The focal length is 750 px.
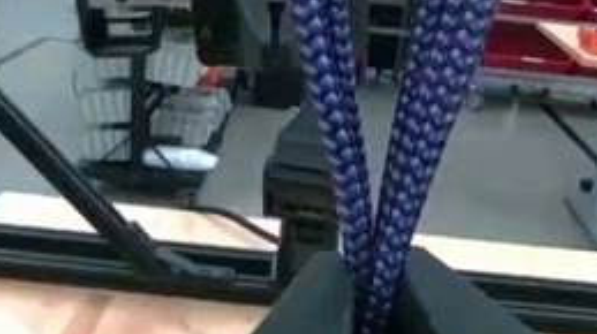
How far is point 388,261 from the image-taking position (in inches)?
3.69

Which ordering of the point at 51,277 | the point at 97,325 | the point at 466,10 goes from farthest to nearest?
the point at 51,277 → the point at 97,325 → the point at 466,10

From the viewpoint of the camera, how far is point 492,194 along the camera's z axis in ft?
10.185

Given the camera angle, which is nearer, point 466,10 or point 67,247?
point 466,10

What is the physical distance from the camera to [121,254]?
66.8 cm

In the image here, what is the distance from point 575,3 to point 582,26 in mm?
1420

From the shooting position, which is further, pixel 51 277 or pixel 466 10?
pixel 51 277

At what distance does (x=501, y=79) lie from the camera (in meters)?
4.272

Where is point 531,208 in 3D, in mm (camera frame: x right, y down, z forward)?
(933, 166, 3016)

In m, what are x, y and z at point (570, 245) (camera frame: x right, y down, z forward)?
(0.989, 0.285, 2.738)

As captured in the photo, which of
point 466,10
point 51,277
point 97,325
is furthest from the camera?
point 51,277

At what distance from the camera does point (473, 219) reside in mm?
2845

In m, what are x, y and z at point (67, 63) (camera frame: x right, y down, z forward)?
(-1.272, -0.572, 4.074)

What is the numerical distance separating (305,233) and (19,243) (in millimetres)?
273

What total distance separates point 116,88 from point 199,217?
6.383ft

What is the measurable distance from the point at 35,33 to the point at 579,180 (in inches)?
126.21

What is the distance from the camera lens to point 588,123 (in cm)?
420.8

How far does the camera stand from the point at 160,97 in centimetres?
277.1

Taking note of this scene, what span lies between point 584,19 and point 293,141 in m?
3.682

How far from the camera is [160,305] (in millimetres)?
653

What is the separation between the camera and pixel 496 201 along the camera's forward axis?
9.949ft

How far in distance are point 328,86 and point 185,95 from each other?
9.289 feet
